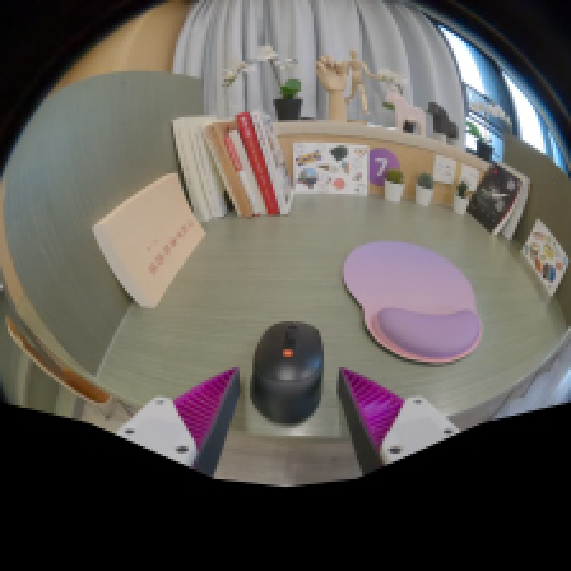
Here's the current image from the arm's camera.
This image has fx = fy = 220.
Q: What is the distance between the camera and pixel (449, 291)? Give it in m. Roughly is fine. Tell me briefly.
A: Pixel (449, 291) sits about 0.27 m away.
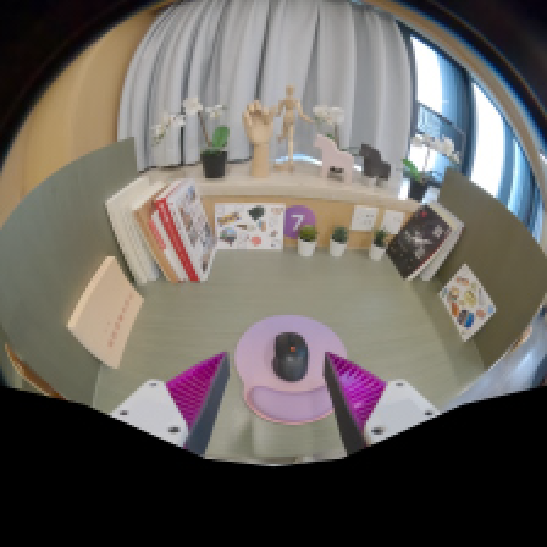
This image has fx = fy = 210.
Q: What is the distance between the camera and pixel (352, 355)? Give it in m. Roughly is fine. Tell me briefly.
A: Pixel (352, 355) sits about 0.42 m away.
